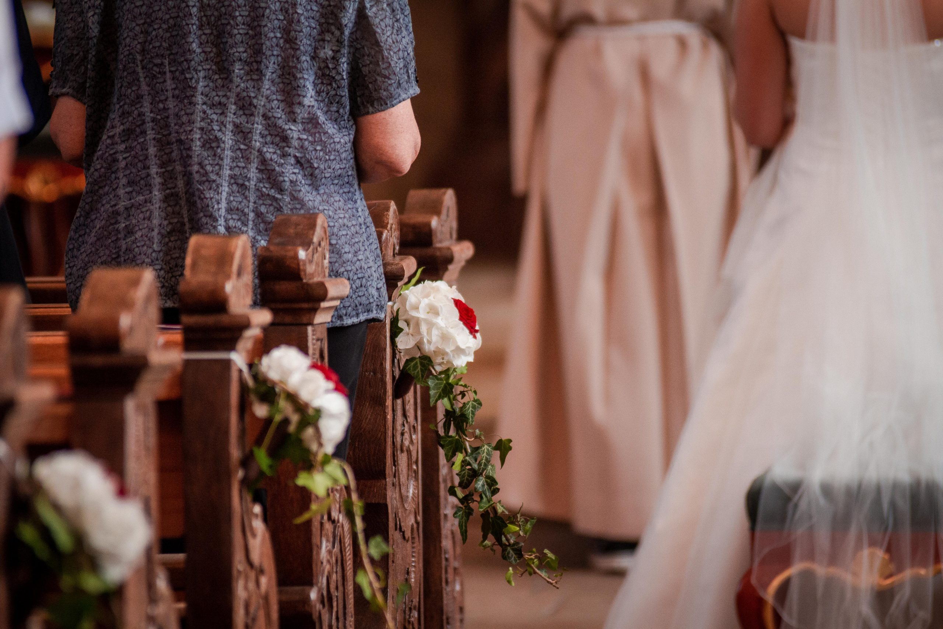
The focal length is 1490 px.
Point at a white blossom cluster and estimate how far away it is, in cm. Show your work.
Position in the image: (95, 511)
Edges: (52, 454), (137, 565)
Span in the image = √((137 − 52)² + (565 − 454)²) = 140 px
Real span ≈ 14.4 cm
Depth = focal length × real span ÷ span in the image = 1490 × 14.4 ÷ 140 = 153.3 cm
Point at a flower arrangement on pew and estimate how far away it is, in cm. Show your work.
Position in the image: (461, 444)
Edges: (410, 280), (521, 574)
Span in the image = √((521 − 410)² + (574 − 280)²) = 314 px
Real span ≈ 52.4 cm
Depth = focal length × real span ÷ span in the image = 1490 × 52.4 ÷ 314 = 248.6 cm
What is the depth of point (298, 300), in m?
1.990
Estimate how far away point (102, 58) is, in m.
2.215
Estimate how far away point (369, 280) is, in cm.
224.2
